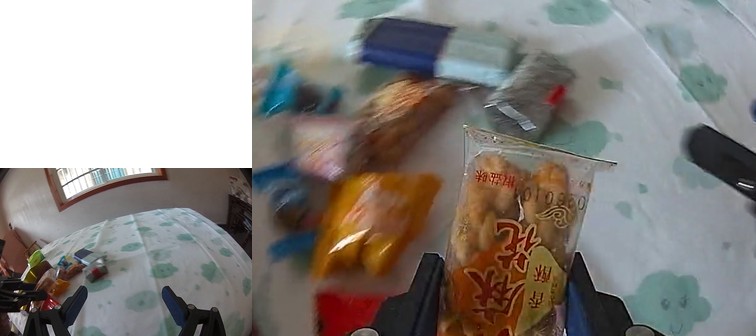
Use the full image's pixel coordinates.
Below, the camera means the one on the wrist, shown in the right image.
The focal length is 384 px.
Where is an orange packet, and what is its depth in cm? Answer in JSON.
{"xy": [372, 221], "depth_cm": 18.1}
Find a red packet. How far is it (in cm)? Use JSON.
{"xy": [347, 314], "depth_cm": 17.8}
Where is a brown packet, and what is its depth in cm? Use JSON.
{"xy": [400, 121], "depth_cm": 22.6}
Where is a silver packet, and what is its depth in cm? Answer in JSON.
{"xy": [533, 97], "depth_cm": 24.4}
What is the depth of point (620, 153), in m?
0.257
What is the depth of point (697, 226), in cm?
23.6
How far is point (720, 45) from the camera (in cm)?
33.7
